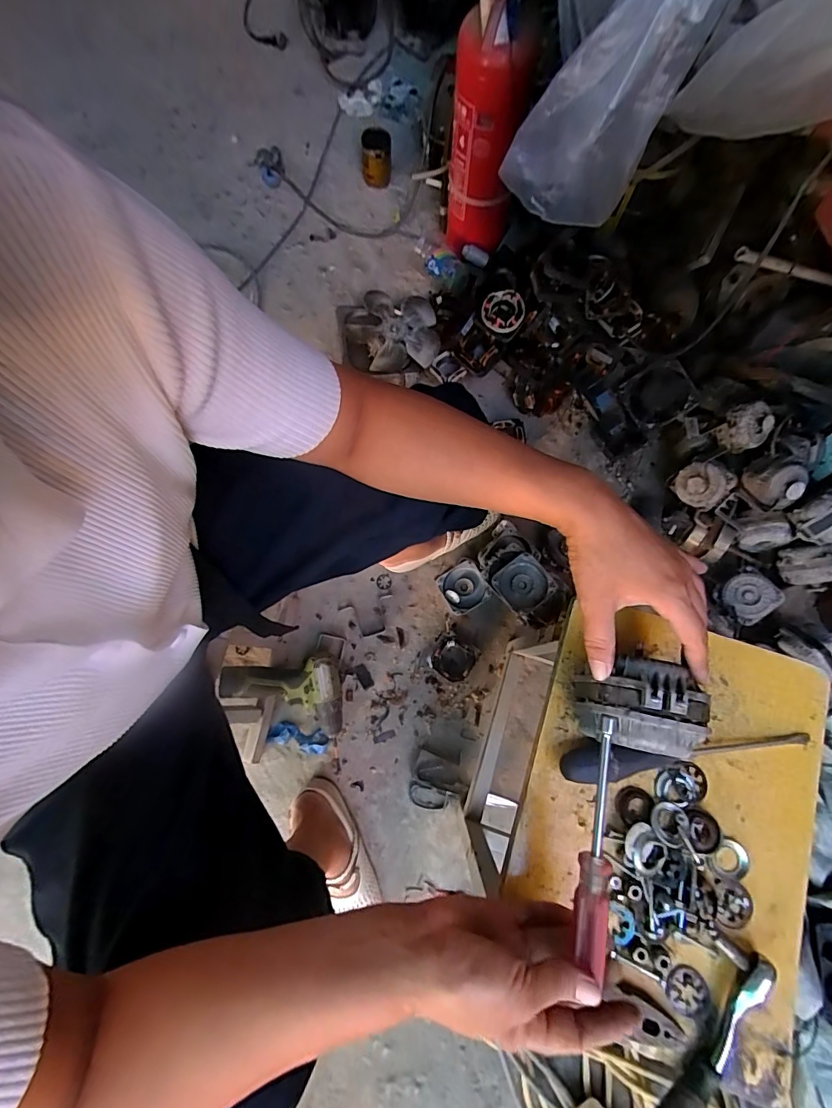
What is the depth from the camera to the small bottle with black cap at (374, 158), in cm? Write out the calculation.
Edge pixels: (376, 127), (376, 188)
Actual span across the view ≈ 13.8 cm
Apparent span = 188 − 127 = 61 px
Focal length ≈ 460 px
Distance from the camera = focal length × actual span / apparent span = 460 × 13.8 / 61 = 104.1 cm
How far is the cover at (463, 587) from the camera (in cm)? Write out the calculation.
Edge pixels: (450, 568), (475, 607)
Actual span across the view ≈ 8.8 cm
Apparent span = √((475 − 450)² + (607 − 568)²) = 46 px
Distance from the camera = focal length × actual span / apparent span = 460 × 8.8 / 46 = 88.0 cm
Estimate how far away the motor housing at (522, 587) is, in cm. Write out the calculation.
Edge pixels: (505, 564), (541, 604)
Actual span across the view ≈ 9.0 cm
Apparent span = √((541 − 505)² + (604 − 564)²) = 54 px
Distance from the camera = focal length × actual span / apparent span = 460 × 9.0 / 54 = 76.7 cm
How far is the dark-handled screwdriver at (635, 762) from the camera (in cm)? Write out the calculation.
Edge pixels: (566, 751), (805, 744)
Actual span across the view ≈ 20.2 cm
Apparent span = √((805 − 566)² + (751 − 744)²) = 239 px
Distance from the camera = focal length × actual span / apparent span = 460 × 20.2 / 239 = 38.9 cm
